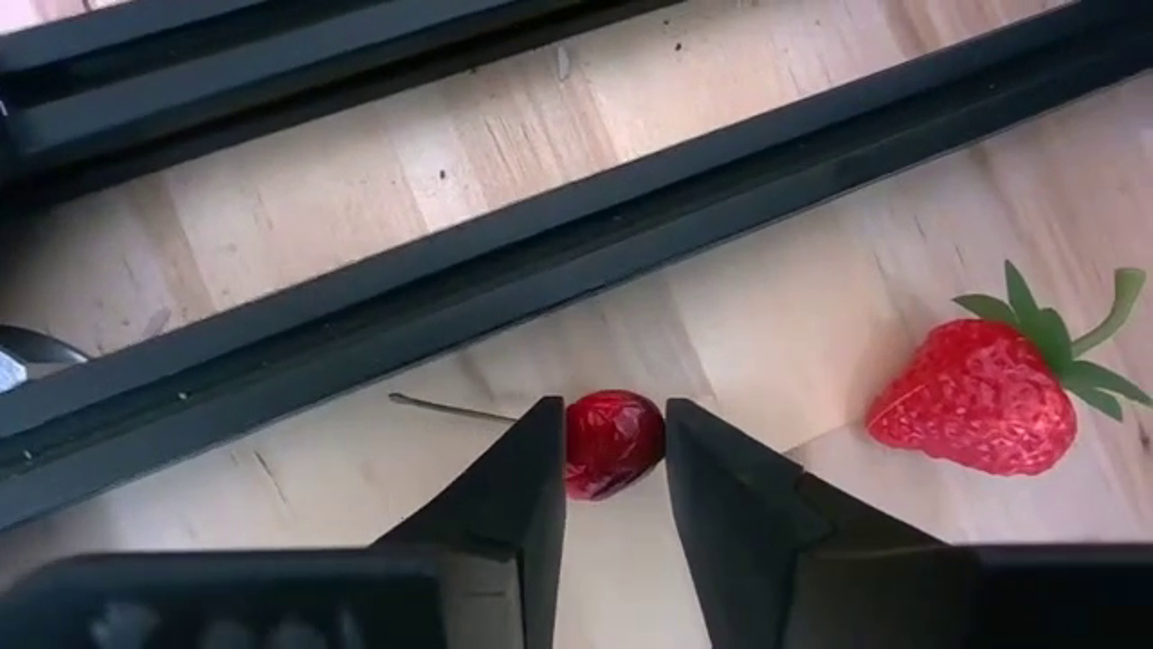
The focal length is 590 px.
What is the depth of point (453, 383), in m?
0.12
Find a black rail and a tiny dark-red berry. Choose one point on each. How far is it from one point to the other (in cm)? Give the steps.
Black rail: pixel (539, 271), depth ≈ 10.5 cm
Tiny dark-red berry: pixel (613, 442), depth ≈ 10.8 cm
Difference in the image plane ≈ 3.4 cm
Depth difference = 10.8 - 10.5 = 0.3 cm
Distance = sqrt(difference in the image plane^2 + depth difference^2) = sqrt(3.4^2 + 0.3^2) = 3.4 cm
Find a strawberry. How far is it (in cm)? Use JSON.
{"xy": [982, 401], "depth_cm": 11.0}
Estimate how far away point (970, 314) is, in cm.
13.8
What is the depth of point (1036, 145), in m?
0.14
